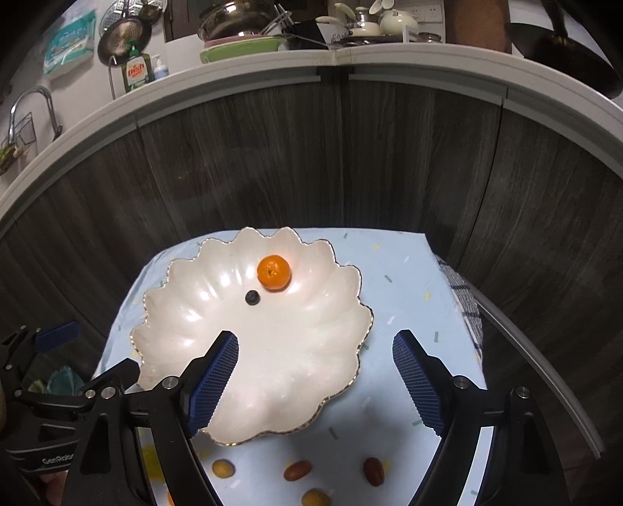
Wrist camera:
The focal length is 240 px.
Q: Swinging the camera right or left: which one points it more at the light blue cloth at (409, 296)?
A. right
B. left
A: A
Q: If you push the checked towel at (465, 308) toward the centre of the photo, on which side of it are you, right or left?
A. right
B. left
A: A
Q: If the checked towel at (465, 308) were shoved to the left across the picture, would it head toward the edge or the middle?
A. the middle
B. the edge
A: A
